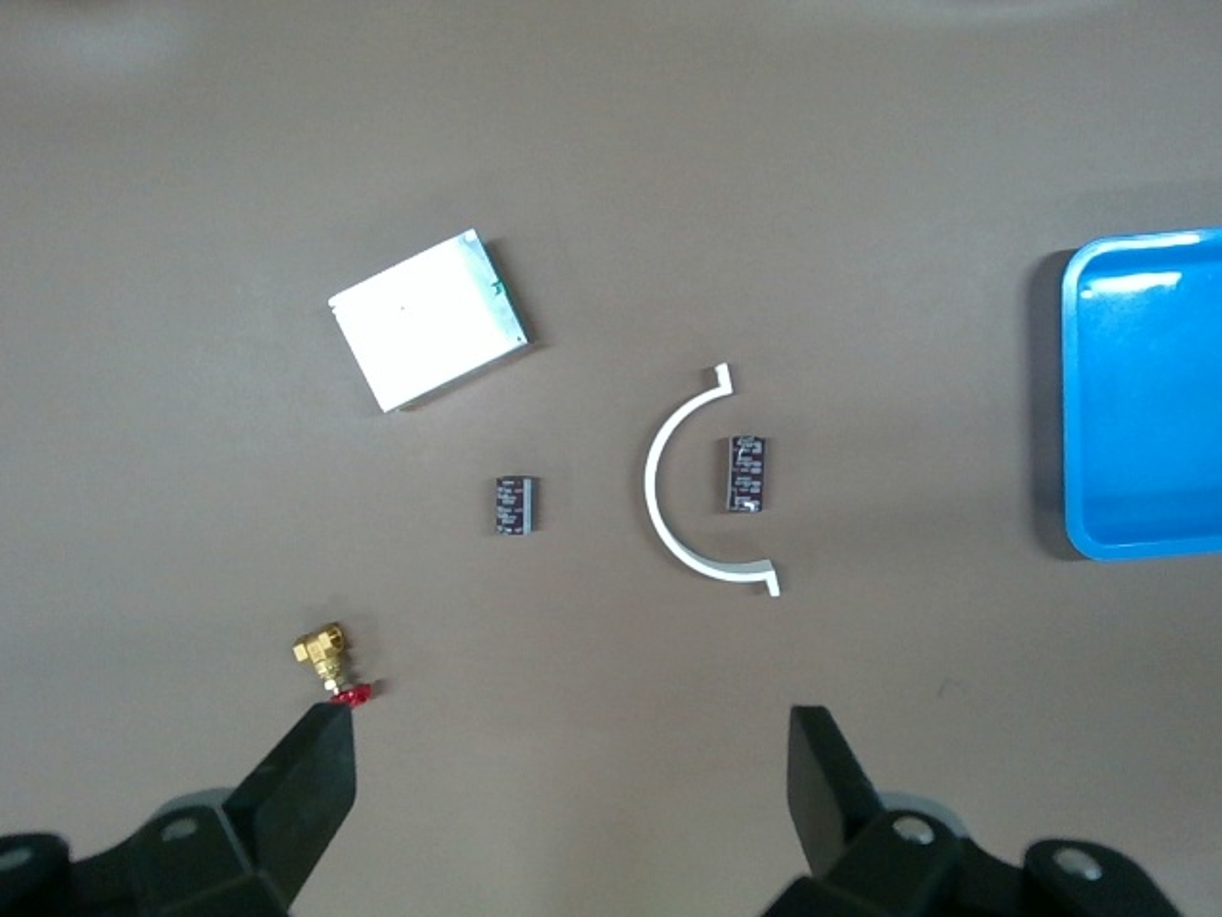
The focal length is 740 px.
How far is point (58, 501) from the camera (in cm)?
64.0
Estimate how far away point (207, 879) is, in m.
0.091
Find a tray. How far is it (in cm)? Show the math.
Pixel: (1138, 295)
Edges: (1141, 235), (1141, 556)
Span in pixels = 556 − 235 = 321 px
Real span ≈ 26.0 cm
Distance from the camera = focal length × real span ÷ span in pixels = 740 × 26.0 ÷ 321 = 59.9 cm
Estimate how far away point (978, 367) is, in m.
0.627
